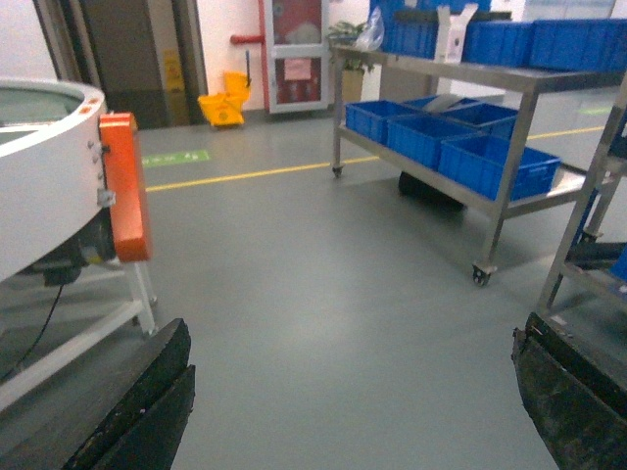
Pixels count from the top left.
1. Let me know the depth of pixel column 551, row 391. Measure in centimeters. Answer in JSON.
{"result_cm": 8.7}
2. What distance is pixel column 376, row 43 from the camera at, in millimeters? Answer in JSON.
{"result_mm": 2307}
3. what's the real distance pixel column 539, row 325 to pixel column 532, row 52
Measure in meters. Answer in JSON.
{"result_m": 2.003}
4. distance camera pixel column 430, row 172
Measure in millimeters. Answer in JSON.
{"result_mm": 1990}
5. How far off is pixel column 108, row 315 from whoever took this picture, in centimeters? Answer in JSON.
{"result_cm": 136.4}
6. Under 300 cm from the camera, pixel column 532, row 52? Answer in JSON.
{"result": true}
